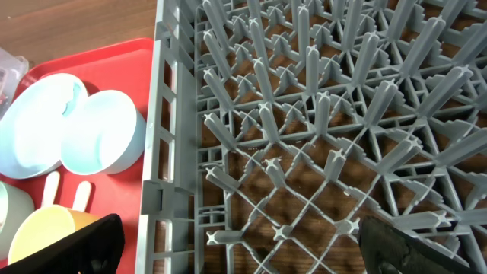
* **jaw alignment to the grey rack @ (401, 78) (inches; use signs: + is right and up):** [7.1, 0.6]
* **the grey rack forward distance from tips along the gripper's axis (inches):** 8.3
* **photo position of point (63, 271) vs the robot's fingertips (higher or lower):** lower
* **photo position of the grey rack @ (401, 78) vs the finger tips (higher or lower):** higher
